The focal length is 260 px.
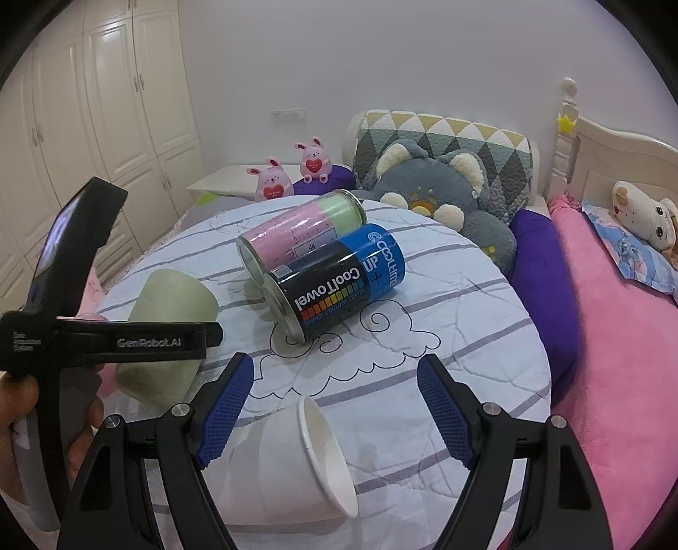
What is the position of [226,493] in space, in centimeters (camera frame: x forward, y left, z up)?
(8.7, 5.1, -9.6)

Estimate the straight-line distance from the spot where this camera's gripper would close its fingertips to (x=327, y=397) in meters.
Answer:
0.063

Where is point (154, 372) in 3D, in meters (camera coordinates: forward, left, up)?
(0.144, 0.125, -0.058)

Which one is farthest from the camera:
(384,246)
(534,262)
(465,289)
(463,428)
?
(534,262)

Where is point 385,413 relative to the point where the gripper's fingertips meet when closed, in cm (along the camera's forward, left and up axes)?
(3.4, -3.4, -4.9)

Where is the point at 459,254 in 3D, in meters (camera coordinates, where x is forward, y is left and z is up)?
(0.281, -0.147, 0.041)

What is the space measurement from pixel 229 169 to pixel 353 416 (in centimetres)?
176.5

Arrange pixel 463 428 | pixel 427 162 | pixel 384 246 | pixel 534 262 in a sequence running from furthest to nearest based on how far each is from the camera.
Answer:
pixel 427 162 > pixel 534 262 > pixel 384 246 > pixel 463 428

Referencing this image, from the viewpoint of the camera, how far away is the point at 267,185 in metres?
0.667

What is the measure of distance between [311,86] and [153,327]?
4.371 ft

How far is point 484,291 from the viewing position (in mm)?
236

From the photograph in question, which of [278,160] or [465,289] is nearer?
[465,289]

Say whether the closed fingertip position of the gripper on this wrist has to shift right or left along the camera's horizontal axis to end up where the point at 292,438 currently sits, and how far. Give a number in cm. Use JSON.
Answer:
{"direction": "left", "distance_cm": 1.9}

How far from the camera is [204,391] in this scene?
0.083 meters

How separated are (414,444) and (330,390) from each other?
72 mm

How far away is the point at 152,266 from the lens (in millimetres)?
327

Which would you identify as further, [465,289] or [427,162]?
[427,162]

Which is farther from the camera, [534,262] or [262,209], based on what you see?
[534,262]

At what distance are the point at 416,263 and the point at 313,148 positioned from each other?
0.716 m

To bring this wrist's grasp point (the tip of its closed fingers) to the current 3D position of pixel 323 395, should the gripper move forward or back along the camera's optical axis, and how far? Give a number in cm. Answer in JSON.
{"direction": "forward", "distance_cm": 4.9}

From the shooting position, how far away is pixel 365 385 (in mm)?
181

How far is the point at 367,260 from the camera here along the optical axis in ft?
0.666

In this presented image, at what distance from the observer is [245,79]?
108.6 centimetres

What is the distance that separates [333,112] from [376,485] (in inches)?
52.43

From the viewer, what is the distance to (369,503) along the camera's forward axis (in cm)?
11.7

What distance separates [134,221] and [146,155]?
1.548ft

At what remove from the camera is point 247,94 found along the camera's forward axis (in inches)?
45.49
